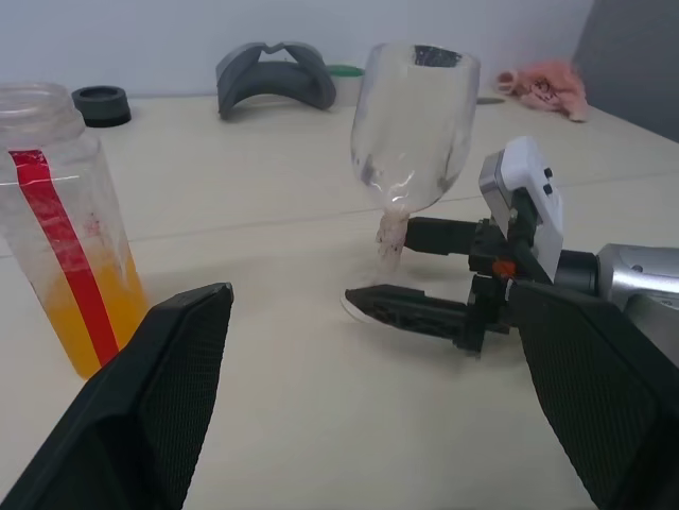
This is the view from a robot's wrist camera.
### Of pixel column 617, row 455 and pixel column 447, row 391, which one is farther from the camera? Reply in plain English.
That's pixel column 447, row 391.

### Find the real distance, not the image one, between pixel column 594, row 20 and pixel column 656, row 307. [inches] Reply in plain English.
Roughly 32.8 inches.

### In three-dimensional space, how far apart are pixel column 617, row 455 and pixel column 27, row 159 (inches)? Reply in plain English.
It's about 8.5 inches.

### Can you tell how far pixel column 656, row 307 is from the camera (inches)? Reply in plain English.
About 8.1 inches.

### how far is it pixel column 170, row 392 to pixel column 447, row 391
[inches] Reply in plain English.
It's about 8.6 inches.

### depth from camera for pixel column 170, row 392
[inches] Reply in plain English.
It's roughly 2.6 inches from the lens.

### Estimate the camera's range to pixel column 594, row 20. [inches] Reply in plain English.
Somewhere near 31.2 inches.

### Work out how far pixel column 450, row 335 is from the camera's viewpoint. [inches] Reply in plain English.
Roughly 9.9 inches from the viewpoint.

